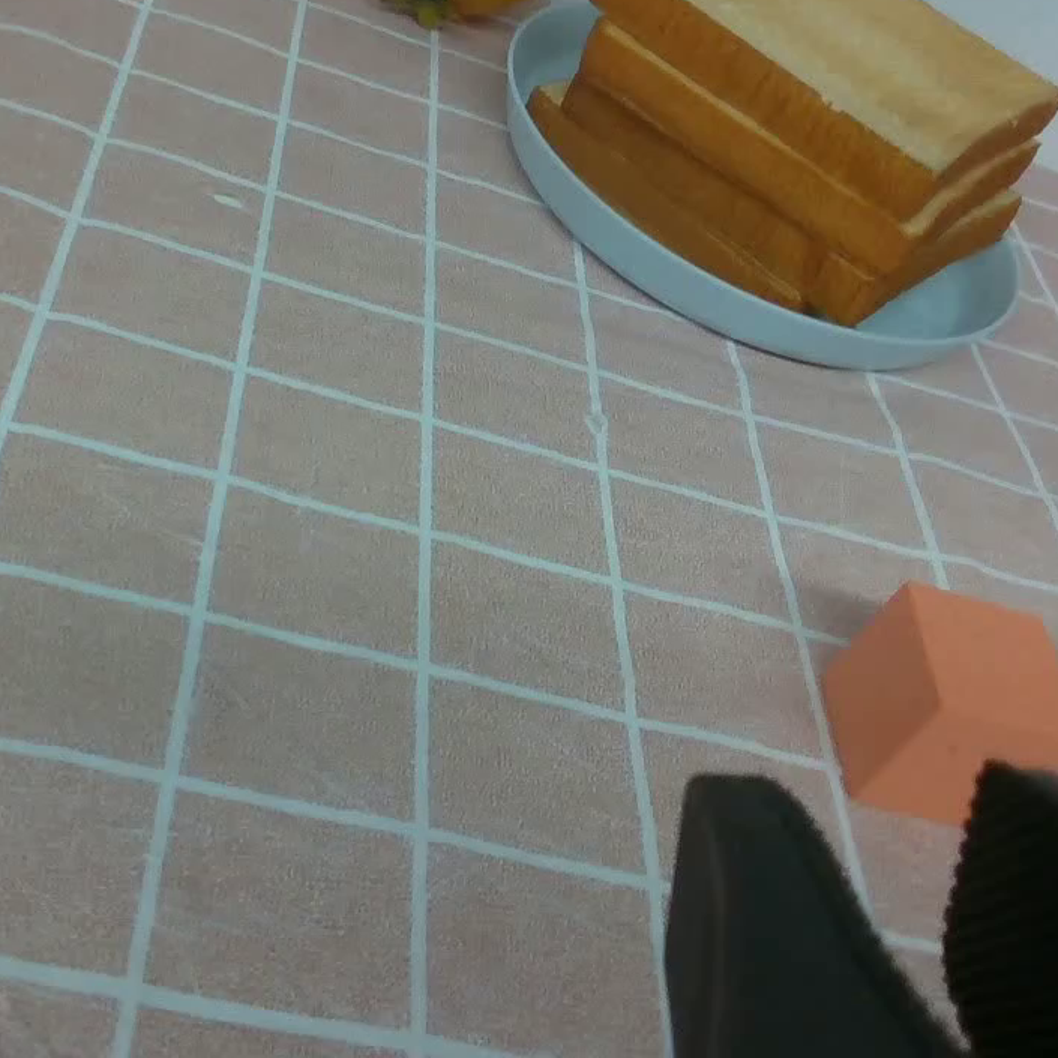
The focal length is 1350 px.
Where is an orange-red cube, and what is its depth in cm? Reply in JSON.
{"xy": [943, 688], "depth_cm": 28.8}
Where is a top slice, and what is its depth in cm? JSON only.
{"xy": [857, 72], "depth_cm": 39.2}
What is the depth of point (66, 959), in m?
0.231
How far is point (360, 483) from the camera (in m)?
0.354
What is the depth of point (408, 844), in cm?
27.8
